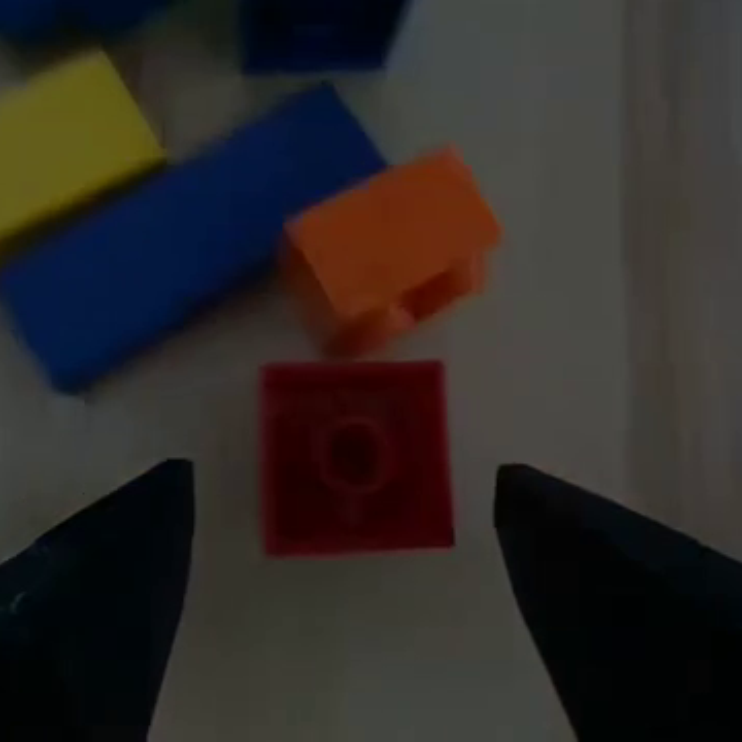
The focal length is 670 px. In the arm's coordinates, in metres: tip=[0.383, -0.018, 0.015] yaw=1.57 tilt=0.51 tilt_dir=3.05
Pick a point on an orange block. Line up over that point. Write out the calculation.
Orange block: pixel (396, 240)
Going straight down, the gripper lands at: (351, 487)
Error right in the picture ≈ 0.007 m
Error up in the picture ≈ 0.040 m
Picture right, in the arm's axes = (cos(yaw), sin(yaw)) = (cos(1.57), sin(1.57)) = (0.001, 1.000)
Picture up, in the arm's axes = (-sin(yaw), cos(yaw)) = (-1.000, 0.001)
Move = error right × picture right + error up × picture up = 0.007 × (0.001, 1.000) + 0.040 × (-1.000, 0.001) = (-0.040, 0.007) m
New position = tip + move = (0.383, -0.018) + (-0.040, 0.007) = (0.343, -0.011) m
Distance to move = √((-0.040)² + 0.007²) = 0.041 m
Already lined up (within 0.02 m)? 0.041 ≥ 0.02, so no
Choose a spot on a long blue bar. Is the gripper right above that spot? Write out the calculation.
Long blue bar: pixel (184, 231)
Going straight down, the gripper lands at: (351, 487)
Error right in the picture ≈ -0.029 m
Error up in the picture ≈ 0.047 m
Picture right, in the arm's axes = (cos(yaw), sin(yaw)) = (cos(1.57), sin(1.57)) = (0.001, 1.000)
Picture up, in the arm's axes = (-sin(yaw), cos(yaw)) = (-1.000, 0.001)
Move = error right × picture right + error up × picture up = -0.029 × (0.001, 1.000) + 0.047 × (-1.000, 0.001) = (-0.047, -0.029) m
New position = tip + move = (0.383, -0.018) + (-0.047, -0.029) = (0.336, -0.047) m
Distance to move = √((-0.047)² + (-0.029)²) = 0.055 m
Lined up (within 0.02 m)? 0.055 ≥ 0.02, so no
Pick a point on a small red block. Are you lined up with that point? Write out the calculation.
Small red block: pixel (355, 454)
Going straight down, the gripper lands at: (351, 487)
Error right in the picture ≈ 0.001 m
Error up in the picture ≈ 0.006 m
Picture right, in the arm's axes = (cos(yaw), sin(yaw)) = (cos(1.57), sin(1.57)) = (0.001, 1.000)
Picture up, in the arm's axes = (-sin(yaw), cos(yaw)) = (-1.000, 0.001)
Move = error right × picture right + error up × picture up = 0.001 × (0.001, 1.000) + 0.006 × (-1.000, 0.001) = (-0.006, 0.001) m
New position = tip + move = (0.383, -0.018) + (-0.006, 0.001) = (0.377, -0.017) m
Distance to move = √((-0.006)² + 0.001²) = 0.006 m
Lined up (within 0.02 m)? 0.006 < 0.02, so yes
